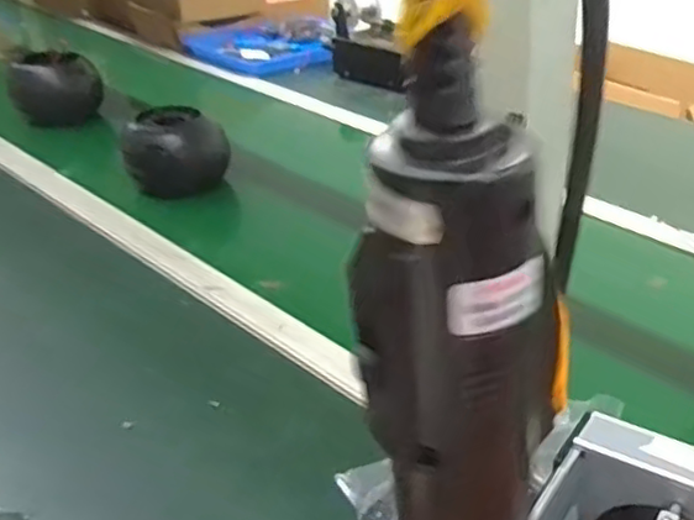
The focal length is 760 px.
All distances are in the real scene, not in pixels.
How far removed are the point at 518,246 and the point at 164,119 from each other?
103.2 cm

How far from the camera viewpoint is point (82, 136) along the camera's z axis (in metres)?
1.500

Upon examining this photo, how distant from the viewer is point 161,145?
1.062 metres

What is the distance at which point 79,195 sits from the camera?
1212 millimetres

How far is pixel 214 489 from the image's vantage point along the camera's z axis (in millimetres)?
665

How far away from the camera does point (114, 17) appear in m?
2.123

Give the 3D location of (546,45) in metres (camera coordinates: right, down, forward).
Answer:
(0.108, -0.114, 0.398)

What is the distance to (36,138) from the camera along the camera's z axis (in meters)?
1.547

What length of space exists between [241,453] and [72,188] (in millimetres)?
672

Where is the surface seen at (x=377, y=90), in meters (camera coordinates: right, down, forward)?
(0.073, -0.320, 1.489)

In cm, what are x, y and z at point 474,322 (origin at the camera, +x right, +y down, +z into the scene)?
(2.5, 1.2, 13.9)

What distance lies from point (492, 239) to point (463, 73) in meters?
0.028

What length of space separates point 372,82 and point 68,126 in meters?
0.548

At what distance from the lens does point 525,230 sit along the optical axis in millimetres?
135

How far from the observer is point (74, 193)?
47.88 inches

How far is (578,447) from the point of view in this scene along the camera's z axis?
0.385 meters

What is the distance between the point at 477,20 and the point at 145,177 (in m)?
1.004
